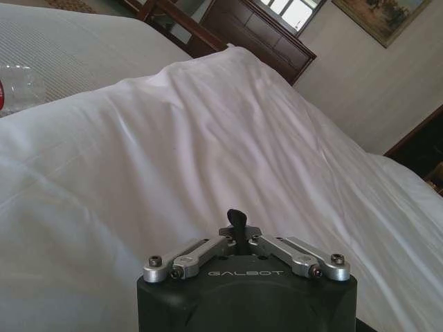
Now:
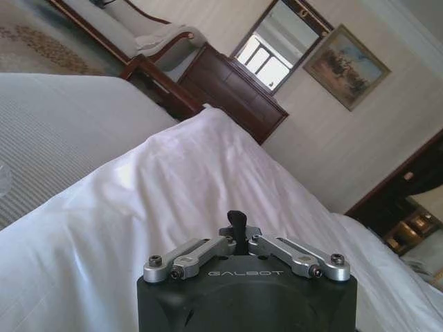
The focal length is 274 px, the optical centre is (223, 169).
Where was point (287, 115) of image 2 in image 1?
[315, 57]
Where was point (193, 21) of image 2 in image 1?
out of view
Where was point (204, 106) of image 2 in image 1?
[227, 45]
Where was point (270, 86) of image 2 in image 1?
[296, 27]
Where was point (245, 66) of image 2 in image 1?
[268, 6]
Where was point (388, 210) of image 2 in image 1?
[425, 155]
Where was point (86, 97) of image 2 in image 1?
[106, 33]
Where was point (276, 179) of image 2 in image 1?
[308, 112]
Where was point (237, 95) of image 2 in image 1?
[259, 39]
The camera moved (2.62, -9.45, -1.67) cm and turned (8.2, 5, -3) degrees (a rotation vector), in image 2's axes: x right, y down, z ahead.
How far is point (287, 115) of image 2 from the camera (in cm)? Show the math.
In image 1: (315, 57)
Lens distortion: small
Without the rotation = (315, 57) rotated by (-8.2, -5, 3) degrees = (290, 107)
Parallax in y = 107 − 115 = -8 px, too small to triangulate
Depth ≈ 295.8 cm
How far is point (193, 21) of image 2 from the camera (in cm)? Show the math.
In image 1: out of view, so can't triangulate
Depth ≈ 316.5 cm
